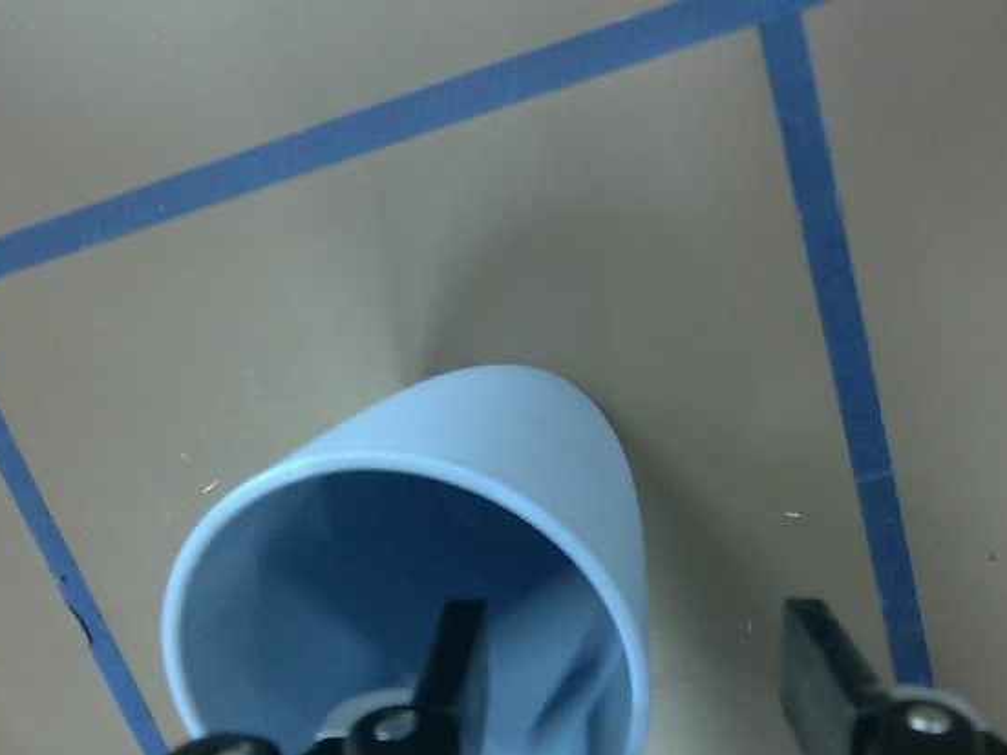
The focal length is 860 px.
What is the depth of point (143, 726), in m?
0.280
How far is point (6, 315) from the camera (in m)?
0.239
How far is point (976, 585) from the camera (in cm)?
22.8
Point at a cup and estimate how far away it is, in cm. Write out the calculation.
Location: (481, 485)
Edge pixels: (228, 496), (645, 663)
Apparent size = √((645 - 228)² + (663 - 496)²) = 449 px
Real size ≈ 6.8 cm
Depth = focal length × real size / apparent size = 860 × 6.8 / 449 = 13.0 cm
